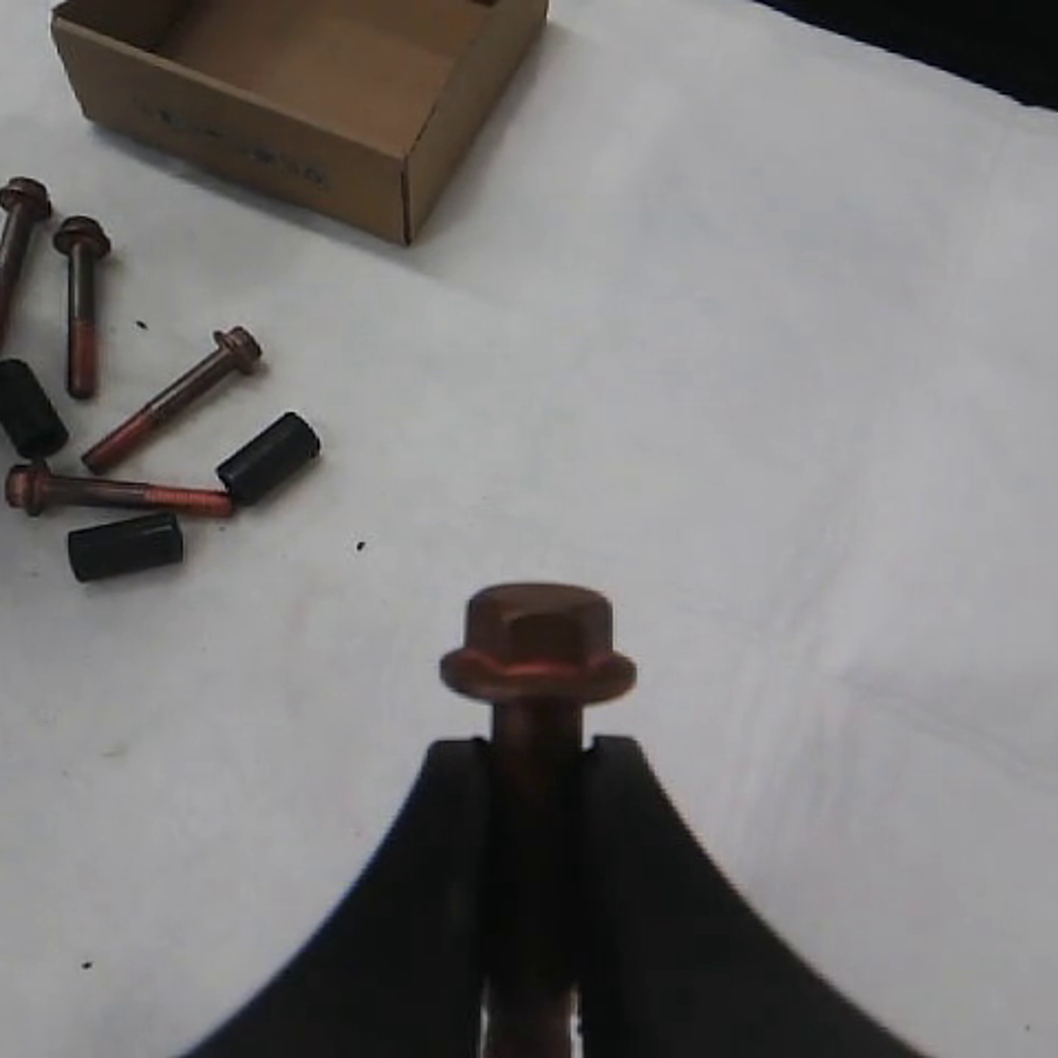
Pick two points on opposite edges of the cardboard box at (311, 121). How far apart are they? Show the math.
Actual size ≈ 16.0 cm
Edges: (91, 121), (483, 121)
Size in pixels = 483 - 91 = 392 px
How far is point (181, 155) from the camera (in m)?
0.440
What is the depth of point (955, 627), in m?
0.383
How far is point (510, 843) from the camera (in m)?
0.085
